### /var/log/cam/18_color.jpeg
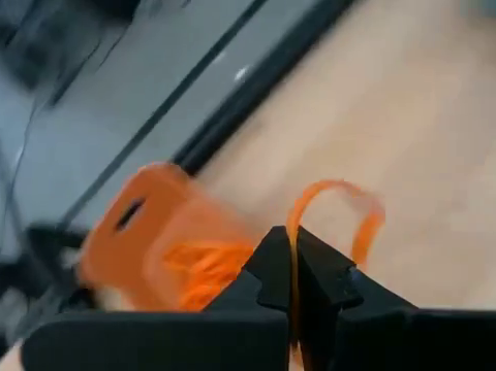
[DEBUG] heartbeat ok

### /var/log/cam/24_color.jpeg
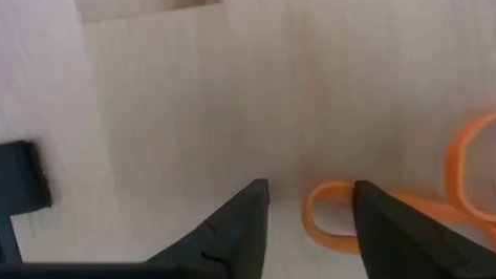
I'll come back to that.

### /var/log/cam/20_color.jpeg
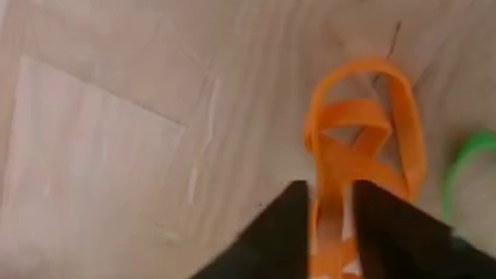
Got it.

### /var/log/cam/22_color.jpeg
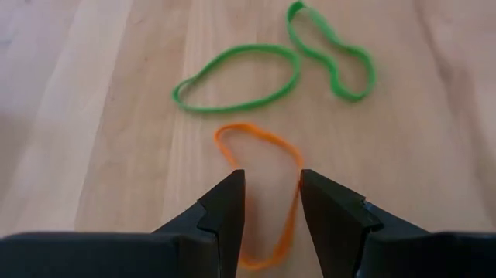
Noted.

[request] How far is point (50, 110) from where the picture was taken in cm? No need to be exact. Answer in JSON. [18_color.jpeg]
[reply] {"result_cm": 222}
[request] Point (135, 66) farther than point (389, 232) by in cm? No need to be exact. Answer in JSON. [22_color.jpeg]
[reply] {"result_cm": 10}
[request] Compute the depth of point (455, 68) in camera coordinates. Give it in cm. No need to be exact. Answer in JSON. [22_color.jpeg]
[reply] {"result_cm": 13}
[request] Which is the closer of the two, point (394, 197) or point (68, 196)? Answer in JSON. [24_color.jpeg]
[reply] {"result": "point (394, 197)"}
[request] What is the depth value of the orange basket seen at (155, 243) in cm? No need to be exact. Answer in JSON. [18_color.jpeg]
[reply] {"result_cm": 29}
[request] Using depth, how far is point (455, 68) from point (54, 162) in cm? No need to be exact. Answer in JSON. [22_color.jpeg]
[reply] {"result_cm": 22}
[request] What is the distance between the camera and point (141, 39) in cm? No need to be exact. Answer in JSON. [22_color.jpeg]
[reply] {"result_cm": 17}
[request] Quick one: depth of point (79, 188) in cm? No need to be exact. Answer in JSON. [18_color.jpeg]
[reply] {"result_cm": 181}
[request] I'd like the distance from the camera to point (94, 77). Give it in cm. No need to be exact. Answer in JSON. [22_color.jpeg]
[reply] {"result_cm": 16}
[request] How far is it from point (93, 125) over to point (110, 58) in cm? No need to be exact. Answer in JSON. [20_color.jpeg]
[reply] {"result_cm": 2}
